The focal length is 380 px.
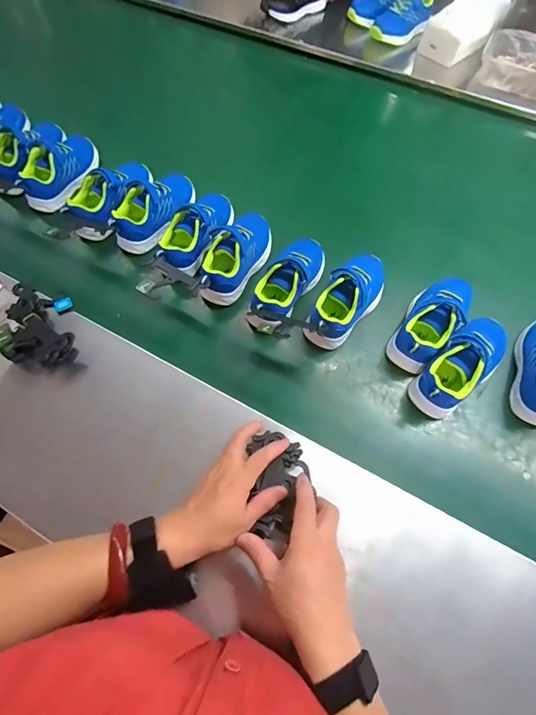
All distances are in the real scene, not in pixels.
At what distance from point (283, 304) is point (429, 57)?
2.398ft

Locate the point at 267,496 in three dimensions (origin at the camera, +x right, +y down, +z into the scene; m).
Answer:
(-0.001, 0.144, 0.392)

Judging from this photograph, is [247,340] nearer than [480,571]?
No

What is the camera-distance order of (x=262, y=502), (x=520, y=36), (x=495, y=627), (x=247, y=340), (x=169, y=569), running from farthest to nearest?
(x=520, y=36), (x=247, y=340), (x=495, y=627), (x=262, y=502), (x=169, y=569)

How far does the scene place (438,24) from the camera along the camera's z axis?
2.575 feet

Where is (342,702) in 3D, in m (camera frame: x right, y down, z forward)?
(0.055, 0.254, 0.279)

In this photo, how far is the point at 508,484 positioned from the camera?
0.472 meters

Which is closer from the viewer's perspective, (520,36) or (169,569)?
(169,569)

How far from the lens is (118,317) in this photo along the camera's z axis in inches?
22.42

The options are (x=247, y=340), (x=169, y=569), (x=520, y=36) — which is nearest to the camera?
(x=169, y=569)

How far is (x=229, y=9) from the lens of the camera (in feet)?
5.667

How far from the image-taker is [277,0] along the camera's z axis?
85.1 cm

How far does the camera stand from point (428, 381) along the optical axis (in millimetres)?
465

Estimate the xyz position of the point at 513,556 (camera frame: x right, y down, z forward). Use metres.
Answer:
(0.298, 0.243, 0.461)

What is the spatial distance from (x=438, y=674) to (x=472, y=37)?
43.76 inches

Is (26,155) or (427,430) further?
(26,155)

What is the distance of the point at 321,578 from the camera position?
32.9 centimetres

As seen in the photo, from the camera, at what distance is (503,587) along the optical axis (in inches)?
17.24

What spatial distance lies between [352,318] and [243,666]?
389 millimetres

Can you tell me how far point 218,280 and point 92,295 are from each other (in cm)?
19.4

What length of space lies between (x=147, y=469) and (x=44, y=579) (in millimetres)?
254

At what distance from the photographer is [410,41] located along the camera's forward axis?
83.6cm

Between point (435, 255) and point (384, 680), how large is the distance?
23.31 inches
